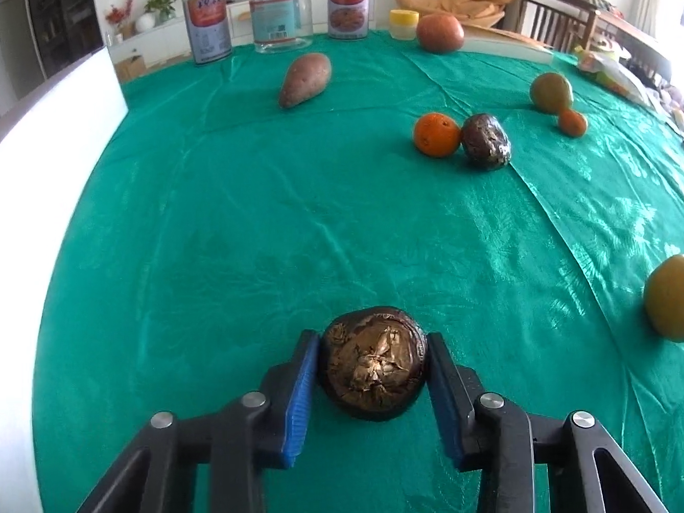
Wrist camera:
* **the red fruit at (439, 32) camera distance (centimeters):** 33
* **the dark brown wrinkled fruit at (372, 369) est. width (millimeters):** 36
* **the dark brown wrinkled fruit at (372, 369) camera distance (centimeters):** 10
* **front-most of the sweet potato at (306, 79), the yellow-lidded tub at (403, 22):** sweet potato
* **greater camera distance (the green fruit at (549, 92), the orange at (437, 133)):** green fruit
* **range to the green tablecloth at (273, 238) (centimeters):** 16
